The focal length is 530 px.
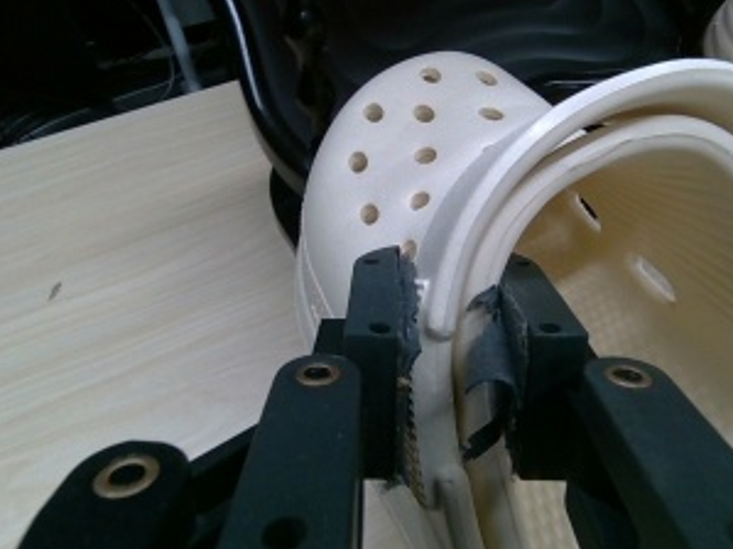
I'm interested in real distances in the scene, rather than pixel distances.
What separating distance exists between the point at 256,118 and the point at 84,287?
19.7 centimetres

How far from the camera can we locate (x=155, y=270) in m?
0.376

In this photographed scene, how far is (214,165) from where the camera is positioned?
45.3 cm

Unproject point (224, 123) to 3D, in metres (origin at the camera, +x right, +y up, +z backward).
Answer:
(-0.131, 0.140, -0.499)

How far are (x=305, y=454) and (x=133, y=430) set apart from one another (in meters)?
0.272

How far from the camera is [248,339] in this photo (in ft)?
1.076

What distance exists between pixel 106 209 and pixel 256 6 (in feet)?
0.797

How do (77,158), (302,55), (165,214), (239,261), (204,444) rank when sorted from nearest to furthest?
(302,55) < (204,444) < (239,261) < (165,214) < (77,158)

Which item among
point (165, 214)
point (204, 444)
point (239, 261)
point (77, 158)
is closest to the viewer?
point (204, 444)

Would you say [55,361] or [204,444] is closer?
[204,444]

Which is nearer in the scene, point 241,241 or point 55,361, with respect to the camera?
point 55,361

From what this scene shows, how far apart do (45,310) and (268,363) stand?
0.535 ft

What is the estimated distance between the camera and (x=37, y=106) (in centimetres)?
165.9

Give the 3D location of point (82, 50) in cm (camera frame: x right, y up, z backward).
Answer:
(-81.0, 64.2, -155.2)

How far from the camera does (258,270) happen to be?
366 mm

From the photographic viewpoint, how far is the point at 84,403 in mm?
309

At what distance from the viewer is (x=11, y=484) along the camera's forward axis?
28.1 centimetres

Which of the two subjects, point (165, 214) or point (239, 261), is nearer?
point (239, 261)

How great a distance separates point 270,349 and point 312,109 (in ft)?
0.510

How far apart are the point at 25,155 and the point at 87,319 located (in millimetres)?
230

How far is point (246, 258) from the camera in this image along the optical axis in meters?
0.375

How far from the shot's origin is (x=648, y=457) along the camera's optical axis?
55 millimetres

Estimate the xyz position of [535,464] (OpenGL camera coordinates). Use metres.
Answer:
(0.025, -0.028, -0.077)
